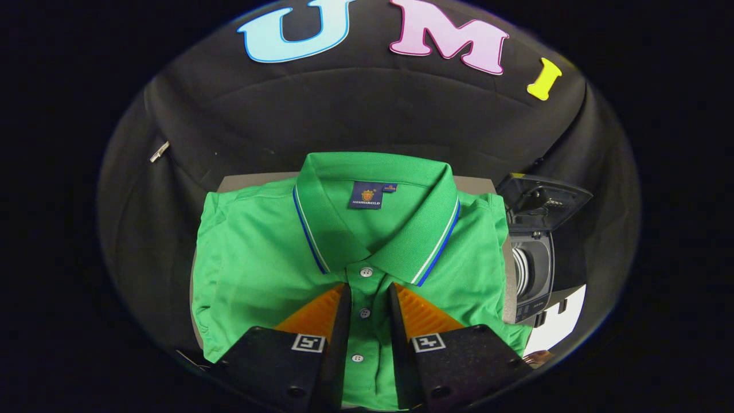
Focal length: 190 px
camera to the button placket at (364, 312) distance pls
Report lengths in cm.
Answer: 13.1 centimetres
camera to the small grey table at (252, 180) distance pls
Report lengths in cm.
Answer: 22.5 centimetres
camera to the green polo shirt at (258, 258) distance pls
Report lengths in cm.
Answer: 16.1 centimetres
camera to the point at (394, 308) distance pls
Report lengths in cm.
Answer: 10.6 centimetres
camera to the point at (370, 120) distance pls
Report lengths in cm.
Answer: 56.6 centimetres
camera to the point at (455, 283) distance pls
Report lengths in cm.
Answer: 14.4 centimetres
